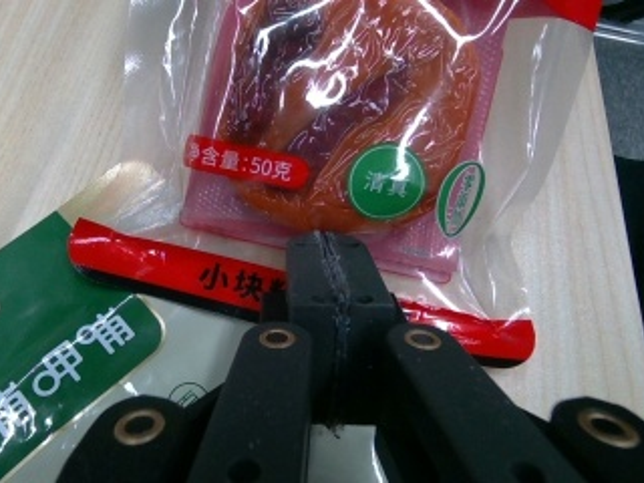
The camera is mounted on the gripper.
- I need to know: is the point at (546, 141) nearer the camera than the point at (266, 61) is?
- no
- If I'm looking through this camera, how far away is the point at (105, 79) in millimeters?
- 133 millimeters
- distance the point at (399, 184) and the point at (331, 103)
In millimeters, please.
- 24 millimeters
